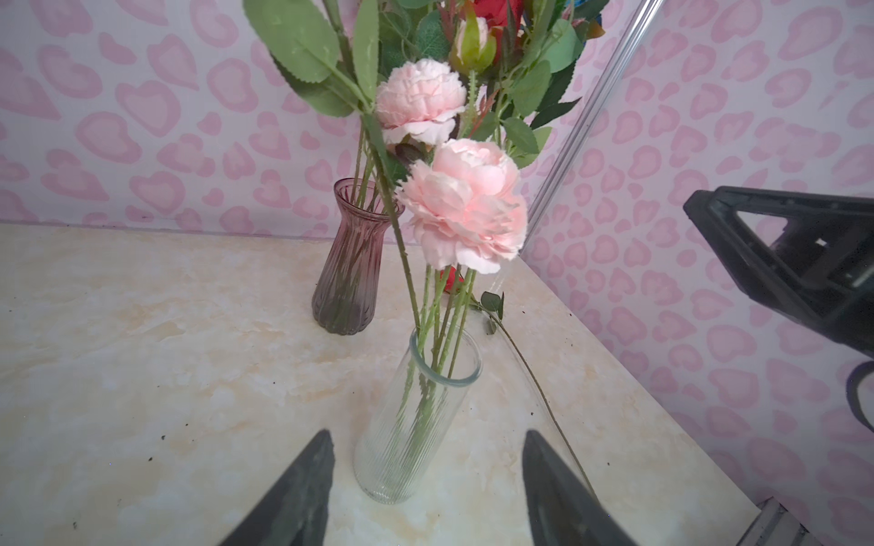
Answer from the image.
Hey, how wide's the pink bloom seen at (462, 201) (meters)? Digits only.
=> 0.060
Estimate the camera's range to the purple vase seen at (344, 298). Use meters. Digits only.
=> 0.458
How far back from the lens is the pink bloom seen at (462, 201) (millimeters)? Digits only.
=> 144
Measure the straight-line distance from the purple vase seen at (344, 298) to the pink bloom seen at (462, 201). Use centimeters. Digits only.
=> 35.0
